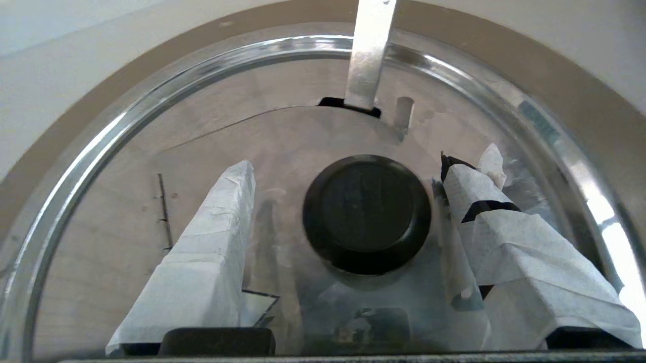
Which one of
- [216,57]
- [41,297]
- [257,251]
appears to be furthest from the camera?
[216,57]

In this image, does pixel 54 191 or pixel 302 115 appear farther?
pixel 54 191

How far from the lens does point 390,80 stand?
0.157m

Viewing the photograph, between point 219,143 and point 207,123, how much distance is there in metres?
0.049

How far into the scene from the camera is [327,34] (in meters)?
0.169

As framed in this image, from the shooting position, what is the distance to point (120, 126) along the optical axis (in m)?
0.164

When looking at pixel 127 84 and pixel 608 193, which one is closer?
pixel 608 193

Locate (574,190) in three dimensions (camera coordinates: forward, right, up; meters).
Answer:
(0.118, 0.091, -0.003)

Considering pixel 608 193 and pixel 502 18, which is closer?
pixel 608 193

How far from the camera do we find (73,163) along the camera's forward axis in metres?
0.156

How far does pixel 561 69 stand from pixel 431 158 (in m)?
0.096

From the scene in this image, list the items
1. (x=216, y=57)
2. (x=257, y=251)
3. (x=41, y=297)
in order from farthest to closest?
(x=216, y=57), (x=41, y=297), (x=257, y=251)

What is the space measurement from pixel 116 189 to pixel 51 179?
3.1cm

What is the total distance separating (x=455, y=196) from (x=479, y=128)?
2.76 inches

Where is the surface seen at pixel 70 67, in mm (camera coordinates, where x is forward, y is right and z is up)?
(193, -152, 69)

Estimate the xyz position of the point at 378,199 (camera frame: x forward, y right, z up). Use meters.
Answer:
(0.107, 0.018, -0.005)

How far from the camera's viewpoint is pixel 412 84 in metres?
0.154

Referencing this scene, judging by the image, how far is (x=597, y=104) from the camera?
136 millimetres

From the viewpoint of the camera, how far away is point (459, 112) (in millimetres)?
144

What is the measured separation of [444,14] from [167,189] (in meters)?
0.161

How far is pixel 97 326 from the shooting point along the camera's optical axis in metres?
0.128

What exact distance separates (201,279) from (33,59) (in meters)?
0.233

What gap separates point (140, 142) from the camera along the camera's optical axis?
16.4cm
